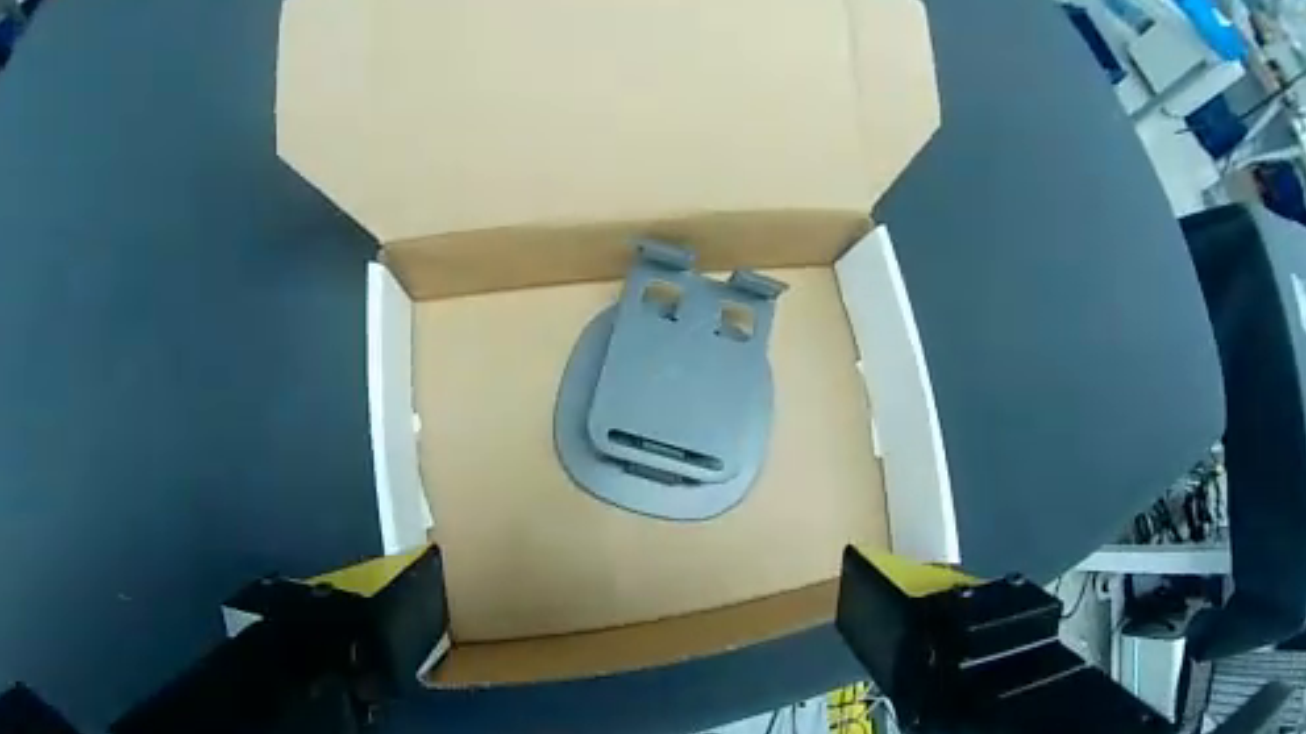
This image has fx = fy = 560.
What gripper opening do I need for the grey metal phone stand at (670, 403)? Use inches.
roughly 3.2 in
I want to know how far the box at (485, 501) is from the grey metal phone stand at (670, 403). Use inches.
My estimate is 3.1 in.
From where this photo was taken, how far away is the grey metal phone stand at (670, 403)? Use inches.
Depth: 8.1 in.
